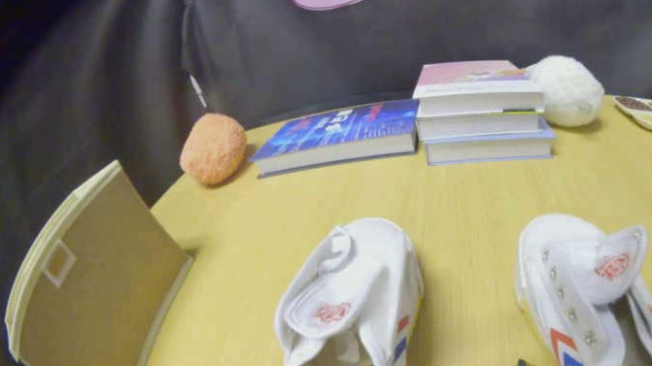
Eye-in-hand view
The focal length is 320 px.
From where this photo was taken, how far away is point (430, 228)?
0.292 meters
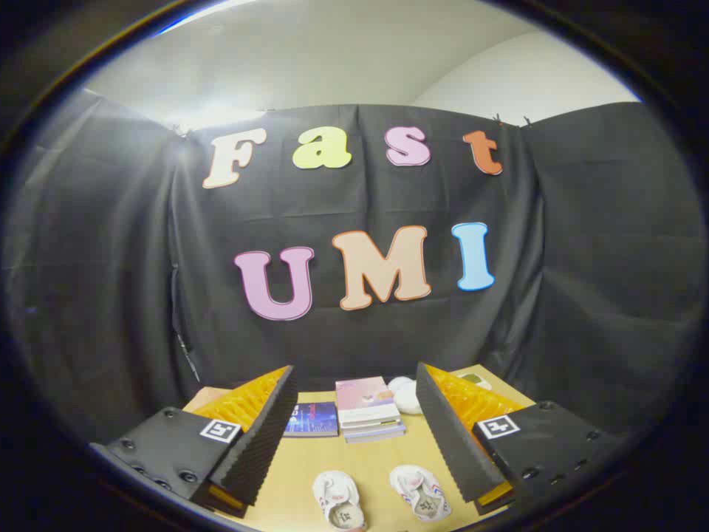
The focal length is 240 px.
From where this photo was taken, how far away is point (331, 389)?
0.872 meters
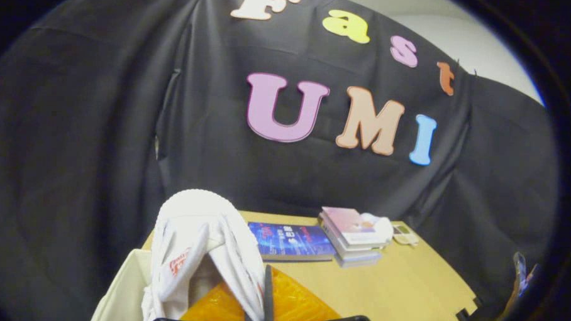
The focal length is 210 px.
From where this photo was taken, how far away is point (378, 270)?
0.532 meters
